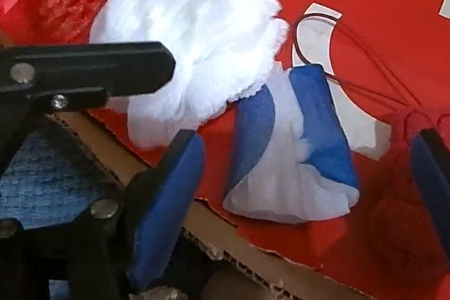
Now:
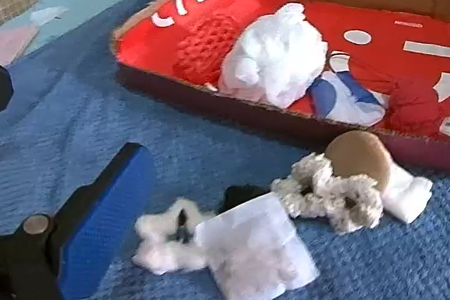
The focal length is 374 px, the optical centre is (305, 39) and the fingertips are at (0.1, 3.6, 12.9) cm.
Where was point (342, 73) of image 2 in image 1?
[305, 71]
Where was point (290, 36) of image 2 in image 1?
[200, 10]
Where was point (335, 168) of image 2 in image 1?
out of view
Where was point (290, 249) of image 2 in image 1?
out of view
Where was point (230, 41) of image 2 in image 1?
out of view
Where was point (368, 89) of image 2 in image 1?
[346, 117]
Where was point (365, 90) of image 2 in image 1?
[335, 125]
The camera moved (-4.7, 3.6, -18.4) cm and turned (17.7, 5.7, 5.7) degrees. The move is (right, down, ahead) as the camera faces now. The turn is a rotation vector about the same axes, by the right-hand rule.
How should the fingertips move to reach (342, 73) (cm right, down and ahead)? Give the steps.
In image 1: (305, 71)
Lens distortion: small
Without the rotation = (305, 71) rotated by (-17.7, -5.7, -5.7) degrees = (276, 197)
Shift in y = 197 - 73 = 124 px
Pixels from centre = 197 - 39 = 158 px
Depth = (focal length · move down - pixels from centre · move ahead) / shift = (374 · 3.6 - 158 · (-18.4)) / 124 = (1346.4 - (-2907.2)) / 124 = 4253.6 / 124 = 34.3 cm
Right of the camera = (x - centre x) · depth / focal length = (342 - 305) · 34.3 / 374 = 3.4 cm
Down from the camera = (y - centre y) · depth / focal length = (73 - 39) · 34.3 / 374 = 3.1 cm
Offset = (right, down, depth) - fingertips = (3.4, 3.1, 34.3) - (0.1, 3.6, 12.9) = (3.3, -0.5, 21.4) cm
Is that point where the fingertips would close? no
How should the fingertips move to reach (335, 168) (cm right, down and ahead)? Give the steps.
In image 1: out of view, so can't triangulate
Estimated depth ≈ 23.9 cm
Right of the camera ≈ 2.0 cm
Down from the camera ≈ 8.6 cm
Offset = (right, down, depth) - fingertips = (2.0, 8.6, 23.9) - (0.1, 3.6, 12.9) = (1.9, 5.0, 11.0) cm
Is that point where the fingertips would close? no
